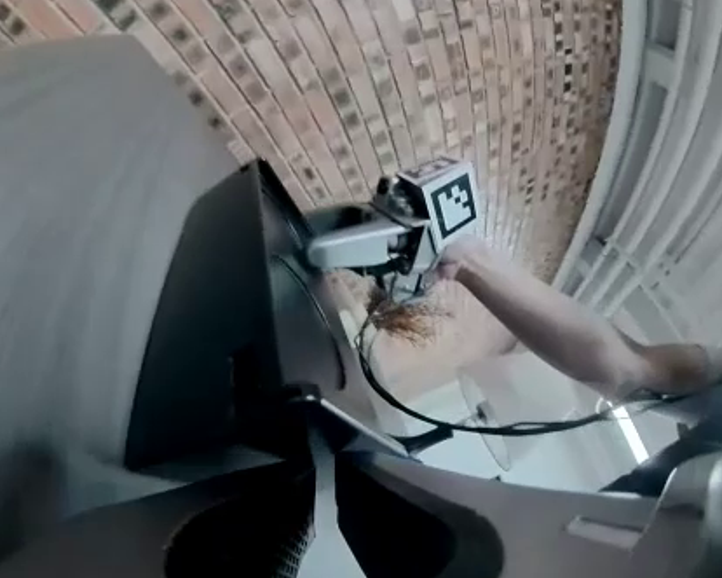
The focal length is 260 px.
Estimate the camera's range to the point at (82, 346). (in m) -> 0.068 m, roughly.
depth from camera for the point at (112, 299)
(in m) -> 0.093 m from the camera.
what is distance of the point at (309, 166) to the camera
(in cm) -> Close to 73.0 cm.
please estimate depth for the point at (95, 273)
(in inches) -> The point at (95, 273) sits about 3.5 in away.
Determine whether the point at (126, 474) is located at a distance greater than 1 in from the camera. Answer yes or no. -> yes
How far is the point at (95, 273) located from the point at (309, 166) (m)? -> It comes to 0.730 m.
